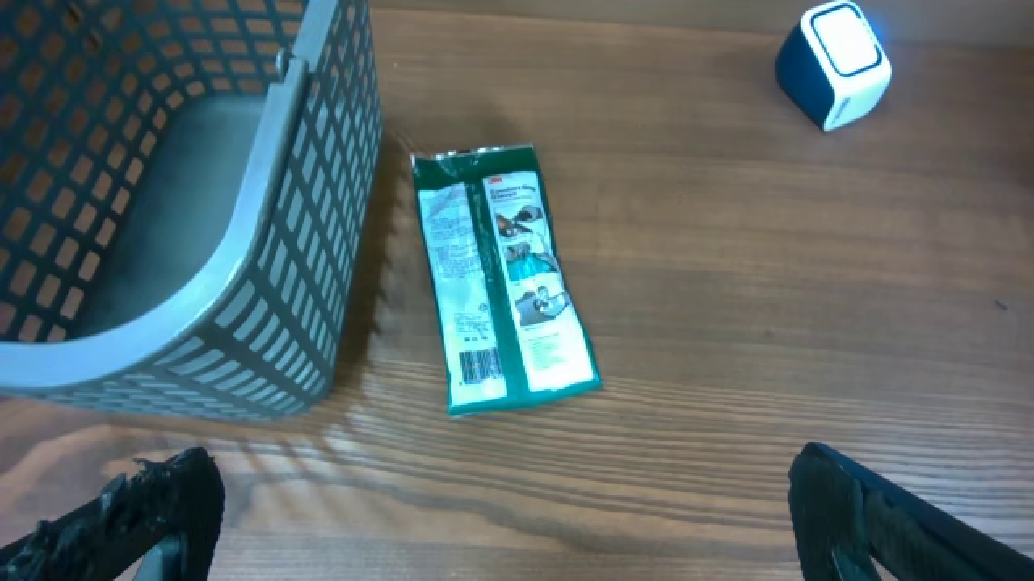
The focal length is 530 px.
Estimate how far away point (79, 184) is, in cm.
46.7
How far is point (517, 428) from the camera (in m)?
0.463
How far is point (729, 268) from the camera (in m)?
0.542
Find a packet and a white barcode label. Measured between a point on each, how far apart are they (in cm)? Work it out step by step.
Packet: at (514, 341), depth ≈ 48.3 cm
White barcode label: at (479, 362), depth ≈ 47.2 cm
Difference across the image ≈ 3.6 cm
Depth difference = 48.3 - 47.2 = 1.1 cm
Distance = √(difference across the image² + depth difference²) = √(3.6² + 1.1²) = 3.8 cm
